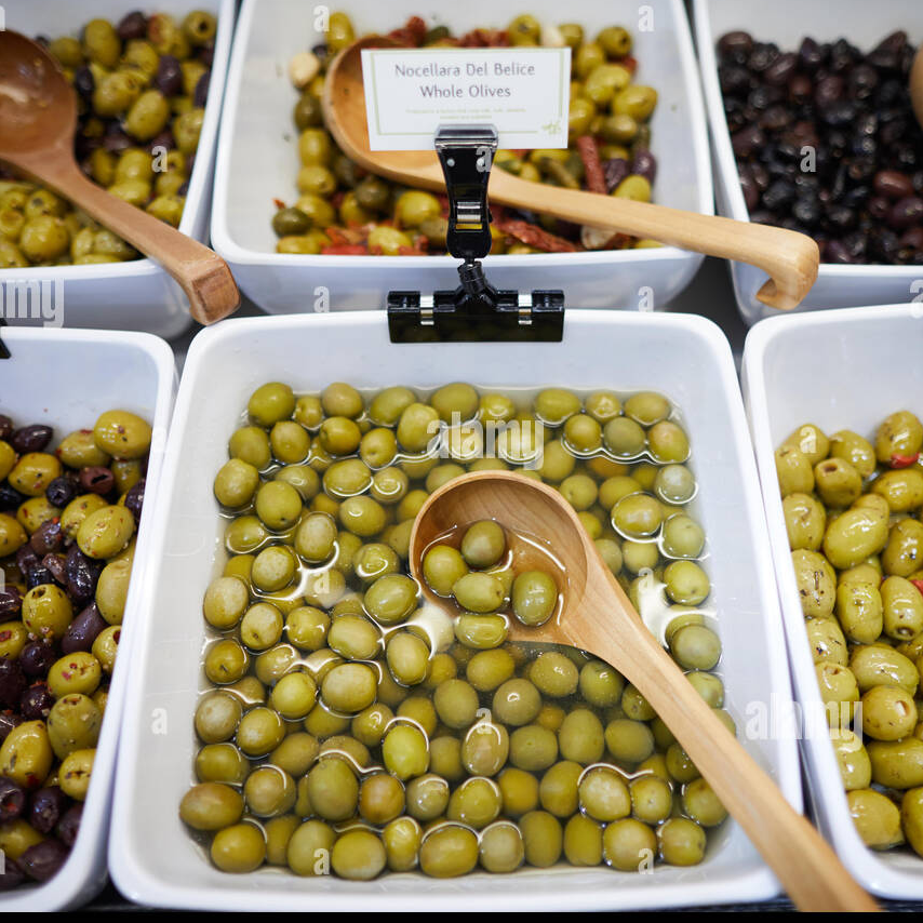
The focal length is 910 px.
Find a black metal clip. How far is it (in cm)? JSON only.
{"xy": [472, 246], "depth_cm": 40.2}
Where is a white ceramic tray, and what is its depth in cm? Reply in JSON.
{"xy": [200, 559], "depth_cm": 40.8}
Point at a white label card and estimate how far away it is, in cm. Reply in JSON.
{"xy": [467, 95], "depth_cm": 38.9}
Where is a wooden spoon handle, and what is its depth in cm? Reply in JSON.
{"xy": [724, 764], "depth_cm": 33.0}
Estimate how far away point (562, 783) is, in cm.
36.6
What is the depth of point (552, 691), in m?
0.385
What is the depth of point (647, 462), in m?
0.448
